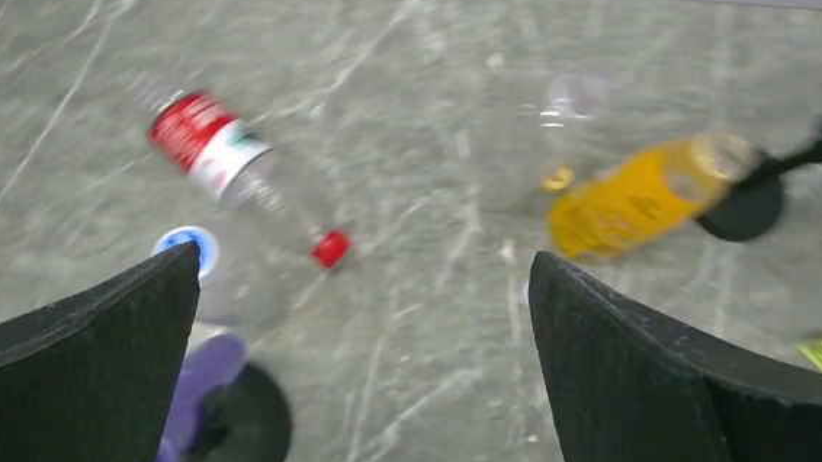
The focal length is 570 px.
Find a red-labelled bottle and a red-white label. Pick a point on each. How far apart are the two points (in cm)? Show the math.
Red-labelled bottle: pixel (249, 173), depth ≈ 45.7 cm
Red-white label: pixel (196, 132), depth ≈ 46.0 cm
Difference across the image ≈ 5.4 cm
Depth difference = 46.0 − 45.7 = 0.3 cm
Total distance = √(difference across the image² + depth difference²) = √(5.4² + 0.3²) = 5.4 cm
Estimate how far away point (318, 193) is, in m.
0.521
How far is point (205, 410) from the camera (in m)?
0.265
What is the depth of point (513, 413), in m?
0.485
